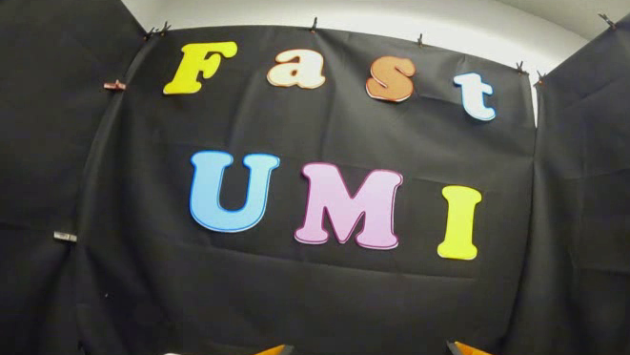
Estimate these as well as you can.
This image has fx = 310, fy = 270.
Find the distance between the spot at pixel (175, 250) and the camera. 960 mm
Find the distance between the black booth wall @ (347, 312) and the camera. 900 mm
Find the distance between the spot at pixel (407, 260) and the camera. 958 mm
Find the distance between the spot at pixel (489, 191) and the camera. 1046 mm
Find the distance between the spot at pixel (431, 282) and the camera. 933 mm
